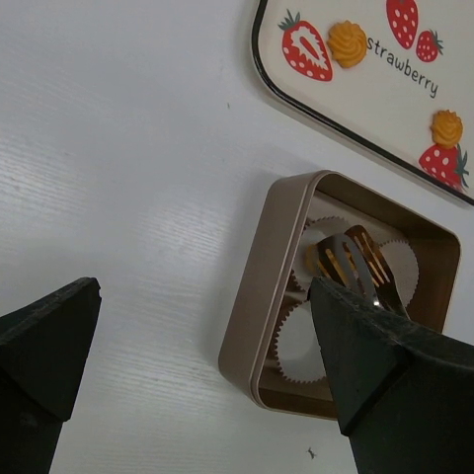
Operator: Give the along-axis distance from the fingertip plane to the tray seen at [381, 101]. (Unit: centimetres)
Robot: It's 26.5 cm.
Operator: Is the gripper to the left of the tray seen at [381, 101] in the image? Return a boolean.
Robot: true
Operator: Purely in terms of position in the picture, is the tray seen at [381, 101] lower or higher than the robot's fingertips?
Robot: The tray seen at [381, 101] is higher in the picture.
